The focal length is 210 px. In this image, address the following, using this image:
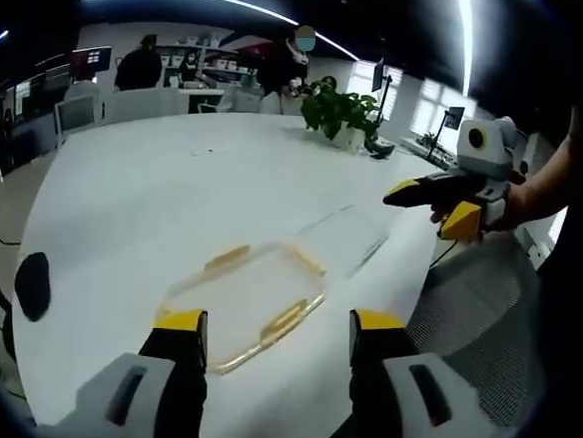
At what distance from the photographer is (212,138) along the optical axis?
0.635 metres

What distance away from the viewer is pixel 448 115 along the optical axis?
2.153 meters

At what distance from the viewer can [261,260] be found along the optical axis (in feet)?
0.876

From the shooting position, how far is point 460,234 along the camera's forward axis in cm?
13.7

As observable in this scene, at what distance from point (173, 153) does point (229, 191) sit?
0.251m

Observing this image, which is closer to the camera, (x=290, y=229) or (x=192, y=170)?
(x=290, y=229)

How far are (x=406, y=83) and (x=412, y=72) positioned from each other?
40.1cm

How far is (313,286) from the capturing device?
9.90 inches

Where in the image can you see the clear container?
(249, 297)

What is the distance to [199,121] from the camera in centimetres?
81.7

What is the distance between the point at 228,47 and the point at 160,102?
448.0 cm

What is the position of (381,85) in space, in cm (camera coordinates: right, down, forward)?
(98.4, -142.7, 180.0)

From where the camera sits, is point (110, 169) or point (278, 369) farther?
point (110, 169)

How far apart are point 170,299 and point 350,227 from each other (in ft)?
1.042

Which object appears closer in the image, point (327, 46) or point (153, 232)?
point (153, 232)

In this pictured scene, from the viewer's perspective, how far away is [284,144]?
0.736 m

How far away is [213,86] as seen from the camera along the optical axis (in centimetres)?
372.4

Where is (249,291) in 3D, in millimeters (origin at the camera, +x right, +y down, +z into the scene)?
(-47, 81, 224)
